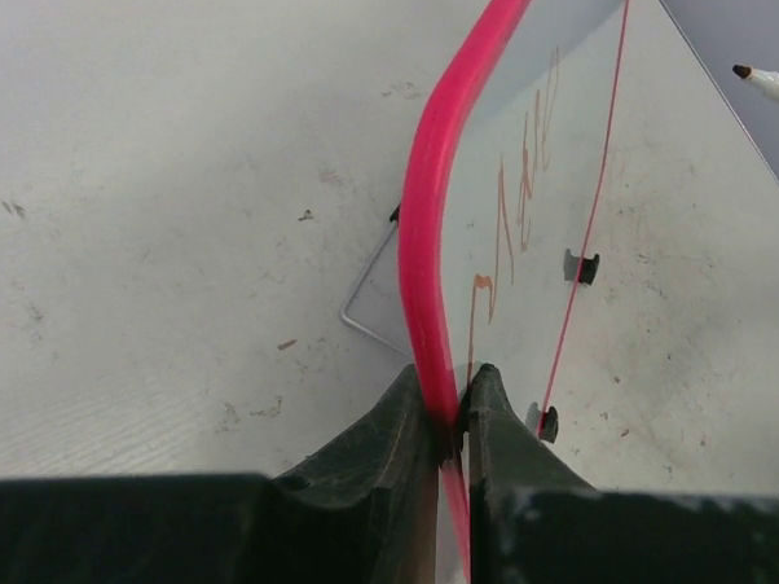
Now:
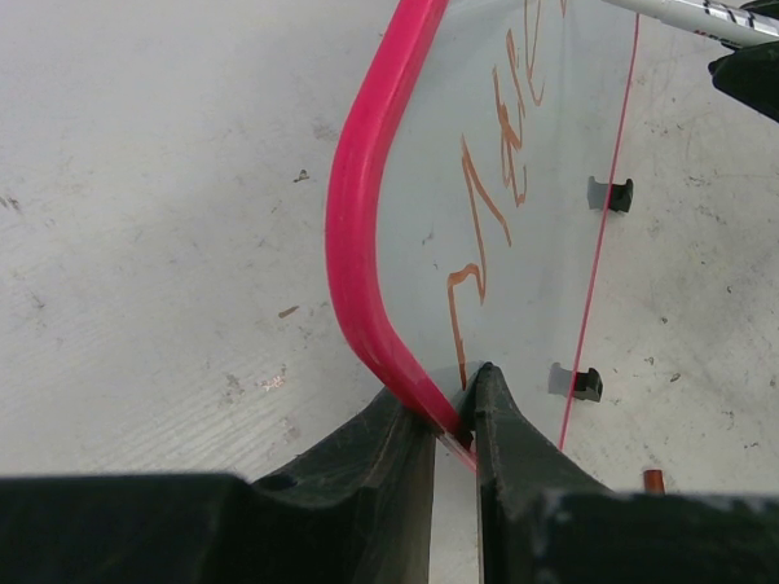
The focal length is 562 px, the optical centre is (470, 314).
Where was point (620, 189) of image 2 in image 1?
[589, 263]
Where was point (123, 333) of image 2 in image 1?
[122, 352]
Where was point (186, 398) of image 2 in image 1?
[183, 423]
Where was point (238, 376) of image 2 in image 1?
[235, 404]
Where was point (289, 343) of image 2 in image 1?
[286, 375]
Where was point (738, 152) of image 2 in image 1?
[677, 237]
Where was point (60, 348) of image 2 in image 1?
[55, 363]
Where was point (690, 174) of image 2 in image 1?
[639, 251]
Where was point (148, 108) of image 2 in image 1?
[163, 132]
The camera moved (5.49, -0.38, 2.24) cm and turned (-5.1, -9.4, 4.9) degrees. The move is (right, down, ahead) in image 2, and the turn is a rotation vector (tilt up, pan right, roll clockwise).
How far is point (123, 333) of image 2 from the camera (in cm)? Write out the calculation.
Match in image 1: (122, 352)
Lens distortion: small
Corrected for the turn = (122, 352) rotated by (5.1, 9.4, -4.9) degrees = (242, 324)
Parallax in x = 242 - 123 = 119 px
Pixels from centre = 242 - 470 = -228 px
Depth = (focal length · move right - pixels from centre · move ahead) / parallax = (562 · 5.49 - (-228) · 2.24) / 119 = (3085.38 - (-510.72)) / 119 = 3596.1 / 119 = 30.2 cm
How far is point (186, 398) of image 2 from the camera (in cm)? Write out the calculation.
Match in image 1: (183, 423)
Lens distortion: small
Corrected for the turn = (183, 423) rotated by (5.1, 9.4, -4.9) degrees = (301, 385)
Parallax in x = 301 - 186 = 115 px
Pixels from centre = 301 - 470 = -169 px
Depth = (focal length · move right - pixels from centre · move ahead) / parallax = (562 · 5.49 - (-169) · 2.24) / 115 = (3085.38 - (-378.56)) / 115 = 3463.94 / 115 = 30.1 cm
